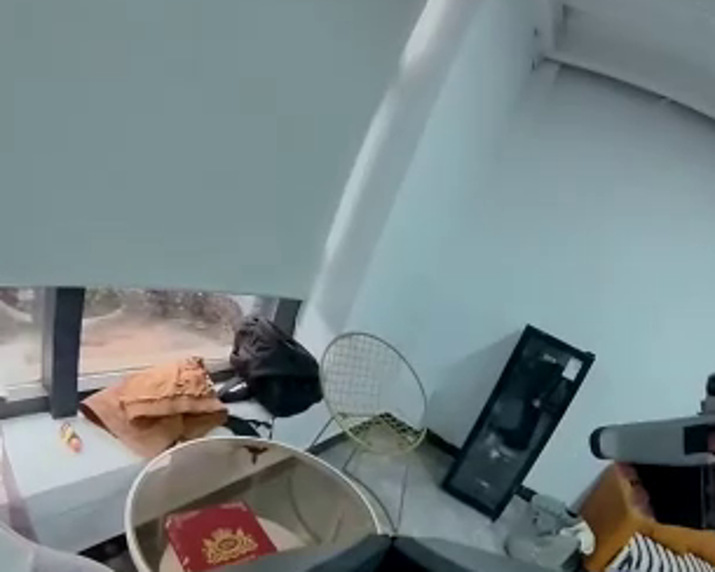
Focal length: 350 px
The picture puts the point at (690, 301) at a depth of 158 centimeters.
The camera is separated from the point at (465, 343) by 215 centimeters.
The camera sees the point at (228, 104) at a depth of 92 centimeters.
